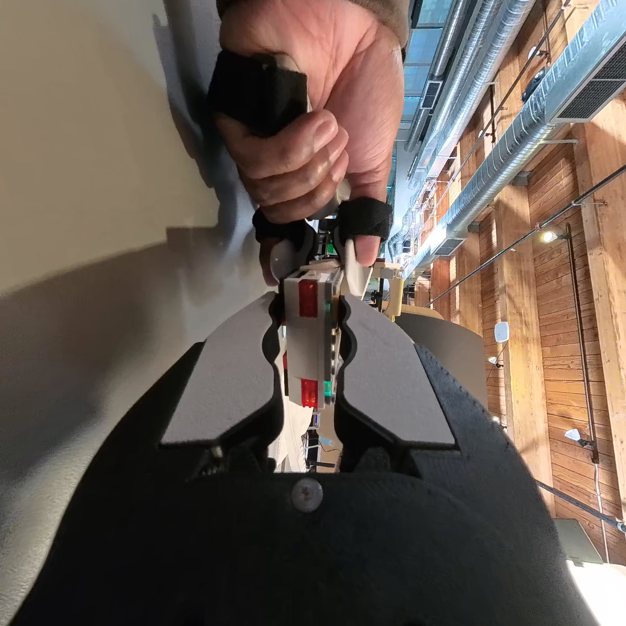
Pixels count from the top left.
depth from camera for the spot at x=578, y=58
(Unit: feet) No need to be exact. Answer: Roughly 6 ft from the viewpoint.
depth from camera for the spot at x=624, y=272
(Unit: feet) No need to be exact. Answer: Roughly 7 ft from the viewpoint.
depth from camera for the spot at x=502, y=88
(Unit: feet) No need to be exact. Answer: Roughly 13 ft from the viewpoint.
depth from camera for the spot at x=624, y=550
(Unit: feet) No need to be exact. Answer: Roughly 7 ft from the viewpoint.
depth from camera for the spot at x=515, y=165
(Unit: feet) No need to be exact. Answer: Roughly 9 ft from the viewpoint.
